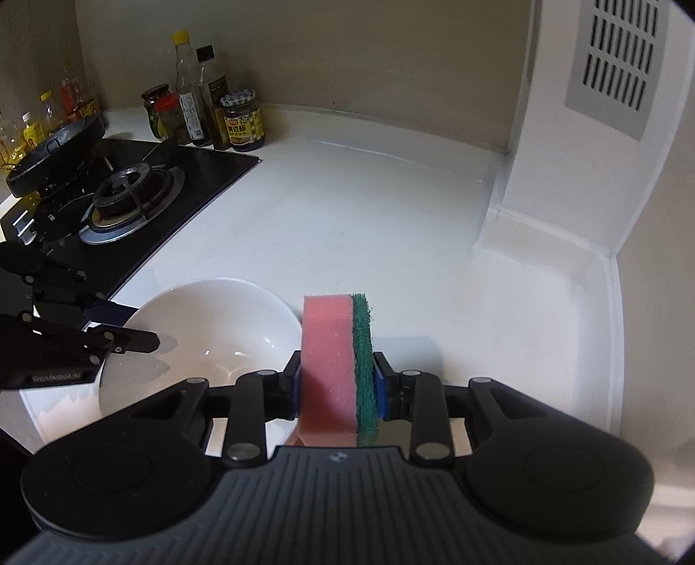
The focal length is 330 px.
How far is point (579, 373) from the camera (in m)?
0.227
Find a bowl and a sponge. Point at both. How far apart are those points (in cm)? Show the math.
Bowl: at (220, 330), depth ≈ 25.3 cm
Sponge: at (336, 389), depth ≈ 11.7 cm
Difference across the image ≈ 9.5 cm
Depth difference = 25.3 - 11.7 = 13.6 cm
Distance = sqrt(difference across the image^2 + depth difference^2) = sqrt(9.5^2 + 13.6^2) = 16.6 cm
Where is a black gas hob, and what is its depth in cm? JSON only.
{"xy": [109, 264], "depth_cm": 35.3}
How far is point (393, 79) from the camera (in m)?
0.388
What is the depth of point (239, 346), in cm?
25.6
